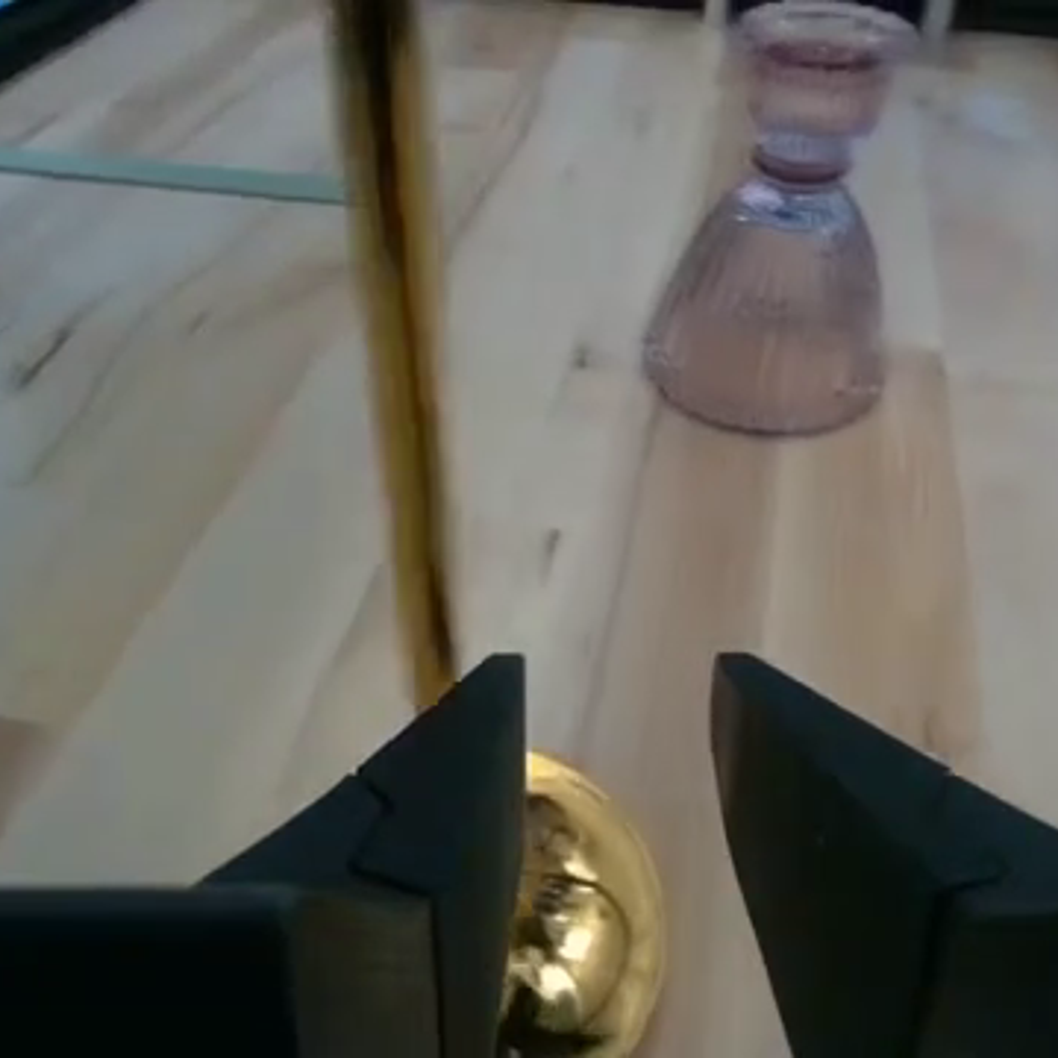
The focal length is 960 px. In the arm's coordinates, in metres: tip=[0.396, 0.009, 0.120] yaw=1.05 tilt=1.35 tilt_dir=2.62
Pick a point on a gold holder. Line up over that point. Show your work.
Gold holder: at (586, 912)
Going straight down, the gripper lands at: (604, 1023)
Error right in the picture ≈ -0.003 m
Error up in the picture ≈ 0.015 m
Picture right, in the arm's axes = (cos(yaw), sin(yaw)) = (cos(1.05), sin(1.05)) = (0.498, 0.867)
Picture up, in the arm's axes = (-sin(yaw), cos(yaw)) = (-0.867, 0.498)
Move = error right × picture right + error up × picture up = -0.003 × (0.498, 0.867) + 0.015 × (-0.867, 0.498) = (-0.014, 0.005) m
Target = tip + move = (0.396, 0.009) + (-0.014, 0.005) = (0.382, 0.014) m
Length of the move = √((-0.014)² + 0.005²) = 0.015 m
Lined up before moving (within 0.02 m)? 0.015 < 0.02, so yes
